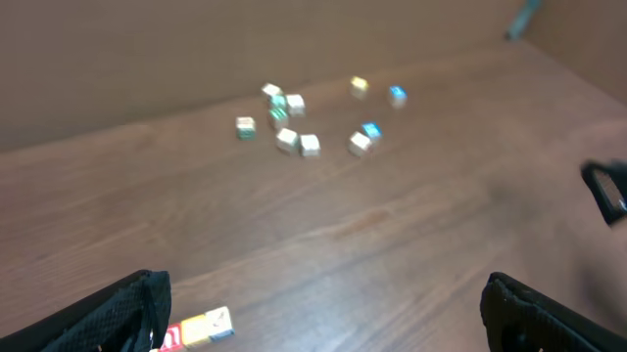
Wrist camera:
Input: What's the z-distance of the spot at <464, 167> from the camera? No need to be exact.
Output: 64 cm or so.
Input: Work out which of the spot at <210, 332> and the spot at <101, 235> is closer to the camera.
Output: The spot at <210, 332> is closer to the camera.
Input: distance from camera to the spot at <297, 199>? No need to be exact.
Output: Around 57 cm.
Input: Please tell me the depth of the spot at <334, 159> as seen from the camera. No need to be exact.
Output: 63 cm from the camera.
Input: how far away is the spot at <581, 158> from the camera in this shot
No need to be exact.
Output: 67 cm, roughly.
